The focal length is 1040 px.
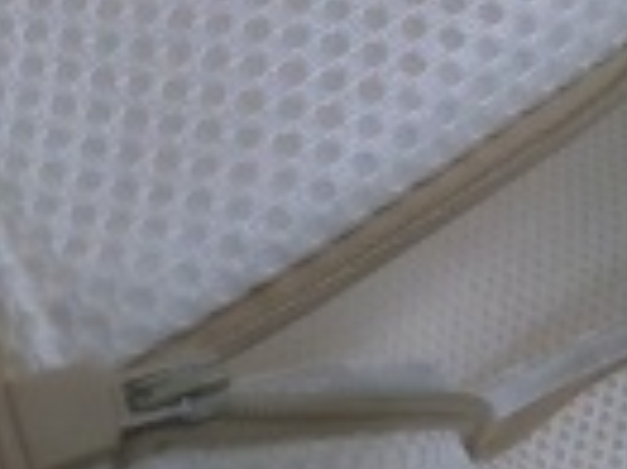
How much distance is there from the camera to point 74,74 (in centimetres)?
9.6

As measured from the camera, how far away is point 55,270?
0.088 m

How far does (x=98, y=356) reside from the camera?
85mm

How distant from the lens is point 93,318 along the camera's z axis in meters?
0.087

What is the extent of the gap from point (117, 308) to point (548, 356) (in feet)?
0.523

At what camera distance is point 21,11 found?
3.87 inches

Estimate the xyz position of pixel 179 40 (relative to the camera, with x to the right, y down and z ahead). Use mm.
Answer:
(-13, -18, 97)

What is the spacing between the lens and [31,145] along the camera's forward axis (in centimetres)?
9.3

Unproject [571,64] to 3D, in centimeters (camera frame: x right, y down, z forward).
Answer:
(2.4, -1.6, 10.5)

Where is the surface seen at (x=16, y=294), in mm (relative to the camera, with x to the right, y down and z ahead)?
(-26, 5, 87)

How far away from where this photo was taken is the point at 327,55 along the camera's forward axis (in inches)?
3.86

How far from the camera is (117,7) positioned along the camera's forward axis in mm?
99

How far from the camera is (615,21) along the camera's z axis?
0.106 m
